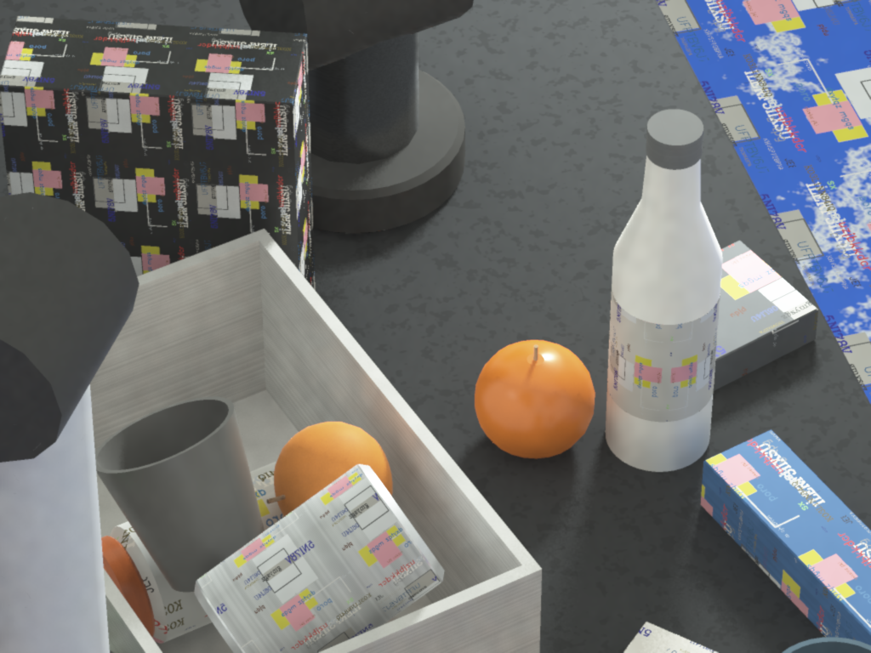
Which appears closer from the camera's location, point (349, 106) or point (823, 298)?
point (349, 106)

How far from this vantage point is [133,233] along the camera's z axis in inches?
81.59

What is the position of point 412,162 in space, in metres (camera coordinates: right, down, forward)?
(-0.014, -0.099, 2.219)

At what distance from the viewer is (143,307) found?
2026 millimetres

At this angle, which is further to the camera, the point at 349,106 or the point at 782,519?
the point at 349,106

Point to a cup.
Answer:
(184, 486)

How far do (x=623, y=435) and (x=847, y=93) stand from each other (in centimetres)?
170.2

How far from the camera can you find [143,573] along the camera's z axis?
1.935 metres

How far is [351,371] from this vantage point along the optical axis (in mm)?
1983

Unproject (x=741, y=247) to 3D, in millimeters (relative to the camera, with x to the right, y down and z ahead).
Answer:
(182, -47, 2177)

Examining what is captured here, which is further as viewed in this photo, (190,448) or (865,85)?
(865,85)

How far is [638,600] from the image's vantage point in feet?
6.577

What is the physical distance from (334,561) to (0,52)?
64.0 cm

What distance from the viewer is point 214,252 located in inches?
80.04

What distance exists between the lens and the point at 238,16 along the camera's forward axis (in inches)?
93.62

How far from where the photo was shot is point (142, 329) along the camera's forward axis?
203.6 centimetres

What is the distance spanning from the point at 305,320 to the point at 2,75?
0.215 metres

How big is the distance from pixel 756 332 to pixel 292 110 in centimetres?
31.7
